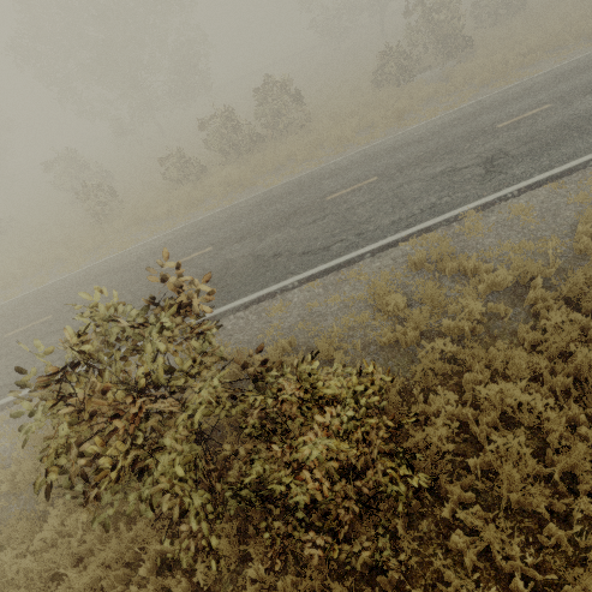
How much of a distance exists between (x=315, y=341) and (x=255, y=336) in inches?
72.6

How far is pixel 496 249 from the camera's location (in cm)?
844

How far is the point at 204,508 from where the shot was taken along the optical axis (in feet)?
18.1

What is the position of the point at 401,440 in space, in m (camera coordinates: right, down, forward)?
(1.56, 2.15, 5.58)

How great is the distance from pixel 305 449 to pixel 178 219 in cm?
1517

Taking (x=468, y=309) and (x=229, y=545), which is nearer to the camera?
(x=229, y=545)

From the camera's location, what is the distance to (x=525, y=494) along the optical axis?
4458 mm

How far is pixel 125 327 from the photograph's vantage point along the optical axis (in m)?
4.52

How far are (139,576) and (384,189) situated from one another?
1113 centimetres

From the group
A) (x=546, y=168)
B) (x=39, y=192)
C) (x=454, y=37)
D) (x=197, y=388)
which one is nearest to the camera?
(x=197, y=388)

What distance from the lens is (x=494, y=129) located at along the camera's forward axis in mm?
12861

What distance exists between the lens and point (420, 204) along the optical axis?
10.7m

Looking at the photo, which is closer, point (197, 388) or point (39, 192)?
point (197, 388)

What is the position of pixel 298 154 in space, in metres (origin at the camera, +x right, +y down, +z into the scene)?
(0.08, -6.27, 17.84)

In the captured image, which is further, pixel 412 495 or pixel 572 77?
pixel 572 77

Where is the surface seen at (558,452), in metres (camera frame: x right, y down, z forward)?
(3.47, 2.08, 5.02)

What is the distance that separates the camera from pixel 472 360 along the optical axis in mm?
6342

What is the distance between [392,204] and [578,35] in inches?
583

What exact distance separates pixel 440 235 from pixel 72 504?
9.34 m

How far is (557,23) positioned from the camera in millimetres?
20446

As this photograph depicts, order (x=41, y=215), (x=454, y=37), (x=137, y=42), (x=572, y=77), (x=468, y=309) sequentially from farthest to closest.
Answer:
1. (x=137, y=42)
2. (x=41, y=215)
3. (x=454, y=37)
4. (x=572, y=77)
5. (x=468, y=309)

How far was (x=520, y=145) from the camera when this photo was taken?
37.4ft

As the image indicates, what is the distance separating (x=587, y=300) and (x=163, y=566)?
26.3 feet
